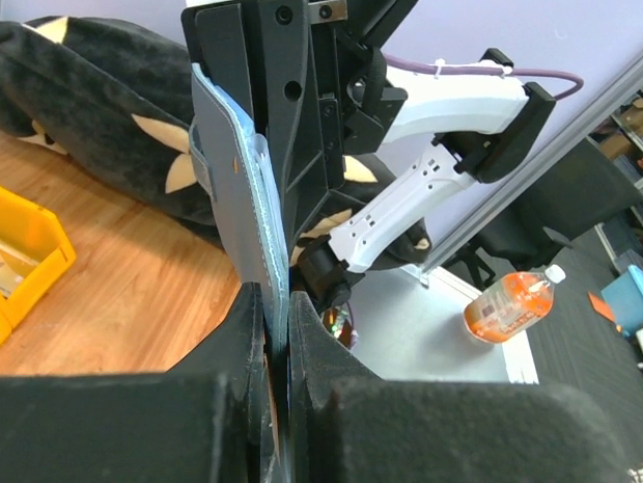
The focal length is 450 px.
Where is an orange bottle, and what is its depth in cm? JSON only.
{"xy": [514, 303], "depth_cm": 83.5}
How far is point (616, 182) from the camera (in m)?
2.229
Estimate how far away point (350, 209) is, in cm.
62.6
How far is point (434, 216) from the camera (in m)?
0.900
